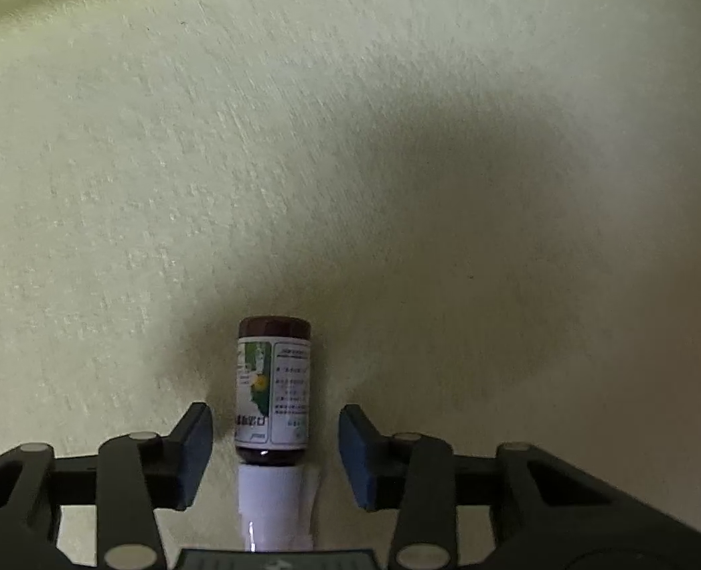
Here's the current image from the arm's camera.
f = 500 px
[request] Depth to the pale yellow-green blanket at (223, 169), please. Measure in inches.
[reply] 7.4 inches
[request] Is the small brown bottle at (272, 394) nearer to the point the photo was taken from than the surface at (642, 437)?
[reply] yes
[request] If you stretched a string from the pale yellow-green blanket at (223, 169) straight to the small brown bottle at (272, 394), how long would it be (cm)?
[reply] 9.3 centimeters
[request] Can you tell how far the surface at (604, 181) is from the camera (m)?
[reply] 0.213 meters
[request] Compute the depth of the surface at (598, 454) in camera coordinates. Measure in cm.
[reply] 18.2 centimeters
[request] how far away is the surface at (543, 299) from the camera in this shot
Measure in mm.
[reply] 192 millimeters
